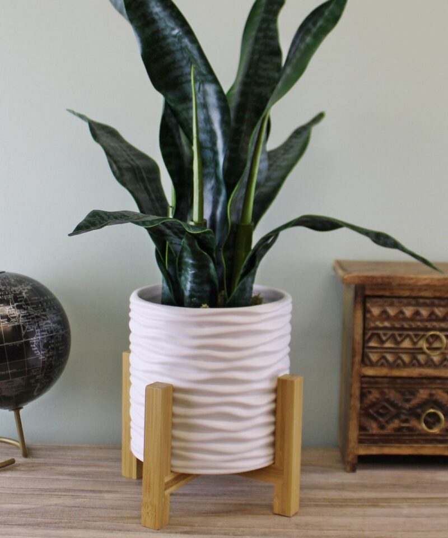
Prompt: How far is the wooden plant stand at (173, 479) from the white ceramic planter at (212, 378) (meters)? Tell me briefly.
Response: The distance is about 0.102 meters.

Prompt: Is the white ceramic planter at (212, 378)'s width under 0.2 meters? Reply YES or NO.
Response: YES

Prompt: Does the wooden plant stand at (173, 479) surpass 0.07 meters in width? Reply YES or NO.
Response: YES

